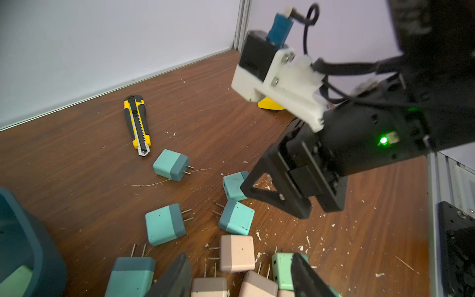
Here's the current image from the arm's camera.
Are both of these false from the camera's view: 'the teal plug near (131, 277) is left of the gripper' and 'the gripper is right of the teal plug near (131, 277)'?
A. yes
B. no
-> B.
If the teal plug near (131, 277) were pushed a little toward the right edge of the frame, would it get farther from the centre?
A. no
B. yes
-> A.
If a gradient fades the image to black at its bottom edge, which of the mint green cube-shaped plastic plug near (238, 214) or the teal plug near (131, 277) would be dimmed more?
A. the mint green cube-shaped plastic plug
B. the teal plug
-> B.
